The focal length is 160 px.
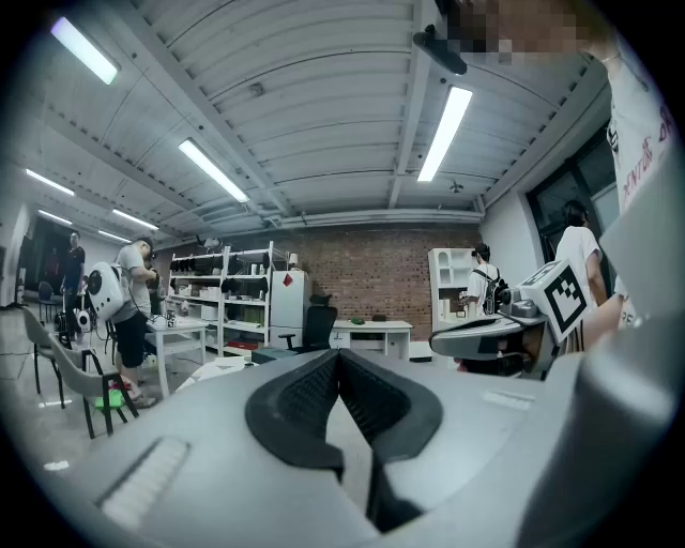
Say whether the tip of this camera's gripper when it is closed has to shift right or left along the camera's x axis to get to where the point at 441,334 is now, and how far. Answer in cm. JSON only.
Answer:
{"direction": "right", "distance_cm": 9.7}

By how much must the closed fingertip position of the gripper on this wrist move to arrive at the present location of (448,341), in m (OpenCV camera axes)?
(0.101, 0.017, 0.020)

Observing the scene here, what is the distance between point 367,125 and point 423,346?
3246 mm

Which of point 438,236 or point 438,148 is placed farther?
point 438,236

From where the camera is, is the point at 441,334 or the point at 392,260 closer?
the point at 441,334

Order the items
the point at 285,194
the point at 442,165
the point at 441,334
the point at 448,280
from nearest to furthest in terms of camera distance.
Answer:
the point at 441,334, the point at 442,165, the point at 448,280, the point at 285,194

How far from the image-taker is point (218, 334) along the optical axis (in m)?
2.363

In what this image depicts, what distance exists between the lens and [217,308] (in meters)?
2.593

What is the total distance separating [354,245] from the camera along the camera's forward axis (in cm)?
299.1

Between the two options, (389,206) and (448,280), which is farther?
(389,206)

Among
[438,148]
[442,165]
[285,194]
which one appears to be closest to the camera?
[438,148]

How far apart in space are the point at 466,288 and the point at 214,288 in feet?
14.963

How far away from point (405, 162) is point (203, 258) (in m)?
3.893

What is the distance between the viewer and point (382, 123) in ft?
4.497

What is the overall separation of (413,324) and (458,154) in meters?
2.729

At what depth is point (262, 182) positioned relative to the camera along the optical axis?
6.760 ft

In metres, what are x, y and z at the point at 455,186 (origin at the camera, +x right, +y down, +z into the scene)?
(1.625, -1.138, 1.769)

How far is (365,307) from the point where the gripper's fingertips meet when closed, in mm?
2751

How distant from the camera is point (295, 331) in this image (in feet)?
7.360

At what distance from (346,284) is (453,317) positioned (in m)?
1.957

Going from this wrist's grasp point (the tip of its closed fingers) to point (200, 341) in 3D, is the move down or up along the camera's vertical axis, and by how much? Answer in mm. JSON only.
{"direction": "down", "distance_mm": 729}

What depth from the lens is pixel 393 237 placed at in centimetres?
291.5

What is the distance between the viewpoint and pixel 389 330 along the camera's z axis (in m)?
2.067

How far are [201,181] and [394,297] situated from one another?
12.634 feet

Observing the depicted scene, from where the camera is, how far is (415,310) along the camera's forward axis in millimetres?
2586

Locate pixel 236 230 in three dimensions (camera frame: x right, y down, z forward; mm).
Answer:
(-2385, -920, 3390)

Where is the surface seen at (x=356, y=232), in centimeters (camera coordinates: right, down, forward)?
(38.4, -70.9, 303.4)
